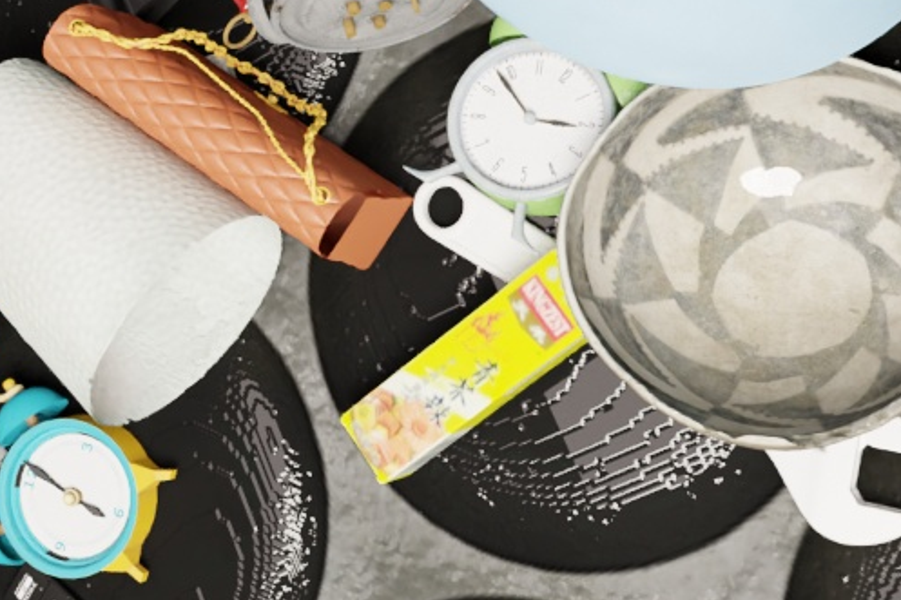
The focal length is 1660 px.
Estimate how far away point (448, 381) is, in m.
0.783
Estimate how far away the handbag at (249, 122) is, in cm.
82.7
